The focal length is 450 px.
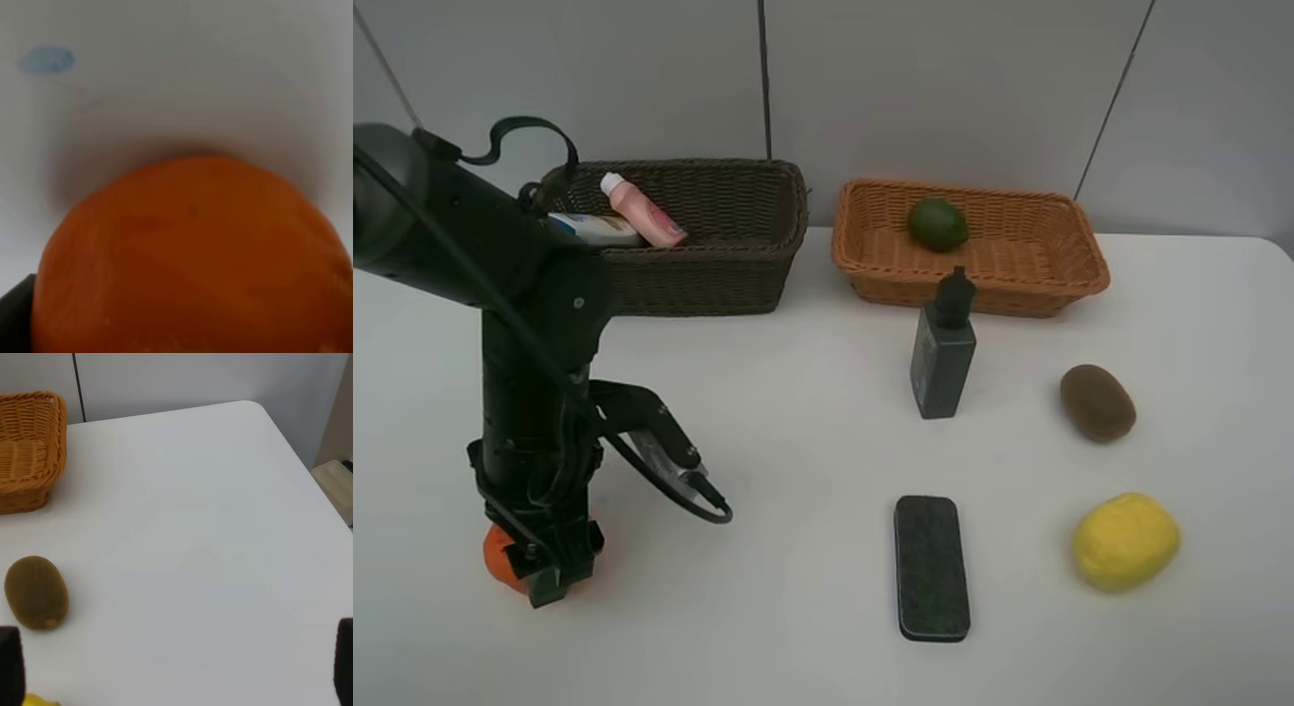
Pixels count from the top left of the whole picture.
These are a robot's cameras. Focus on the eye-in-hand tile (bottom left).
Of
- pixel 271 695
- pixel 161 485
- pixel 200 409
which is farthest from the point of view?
pixel 200 409

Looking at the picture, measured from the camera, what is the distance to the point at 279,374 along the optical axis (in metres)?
0.664

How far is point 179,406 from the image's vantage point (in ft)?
2.199

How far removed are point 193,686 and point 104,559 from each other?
6.39 inches

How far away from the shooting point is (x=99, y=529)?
50.1cm

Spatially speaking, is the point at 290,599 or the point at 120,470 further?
the point at 120,470

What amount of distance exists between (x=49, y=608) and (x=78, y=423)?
1.147ft

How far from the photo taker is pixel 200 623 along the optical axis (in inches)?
16.76

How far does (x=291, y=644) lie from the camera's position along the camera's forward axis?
413mm

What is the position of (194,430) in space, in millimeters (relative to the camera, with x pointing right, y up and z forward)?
(25, 139, 630)

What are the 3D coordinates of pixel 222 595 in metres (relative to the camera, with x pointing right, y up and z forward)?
(0.046, -0.066, 0.447)

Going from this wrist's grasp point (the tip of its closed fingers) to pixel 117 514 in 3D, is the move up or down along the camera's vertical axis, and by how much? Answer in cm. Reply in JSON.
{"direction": "up", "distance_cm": 4.8}

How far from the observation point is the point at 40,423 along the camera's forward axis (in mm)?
586

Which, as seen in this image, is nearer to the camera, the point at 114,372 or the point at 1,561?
the point at 1,561

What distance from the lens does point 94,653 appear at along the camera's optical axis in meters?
0.402

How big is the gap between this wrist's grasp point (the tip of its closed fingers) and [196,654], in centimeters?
29.6

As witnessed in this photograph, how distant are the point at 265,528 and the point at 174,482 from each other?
0.414ft

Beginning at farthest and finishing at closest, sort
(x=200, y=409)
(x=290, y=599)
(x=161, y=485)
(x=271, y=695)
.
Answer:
(x=200, y=409) > (x=161, y=485) > (x=290, y=599) > (x=271, y=695)

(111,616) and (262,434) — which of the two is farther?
(262,434)

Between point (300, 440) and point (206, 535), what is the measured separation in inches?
14.01

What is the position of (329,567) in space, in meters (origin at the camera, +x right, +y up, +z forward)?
(0.160, -0.040, 0.476)

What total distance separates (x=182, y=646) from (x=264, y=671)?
74 mm

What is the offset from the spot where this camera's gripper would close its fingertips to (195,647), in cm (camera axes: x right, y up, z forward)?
(1.7, -7.7, 28.9)

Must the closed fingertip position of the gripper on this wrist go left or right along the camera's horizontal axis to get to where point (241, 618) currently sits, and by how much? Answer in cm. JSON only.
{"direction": "right", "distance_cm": 6.2}

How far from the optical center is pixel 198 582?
0.457 m

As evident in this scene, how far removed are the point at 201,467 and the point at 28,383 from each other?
10.17 inches

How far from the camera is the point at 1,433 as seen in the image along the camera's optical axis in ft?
1.918
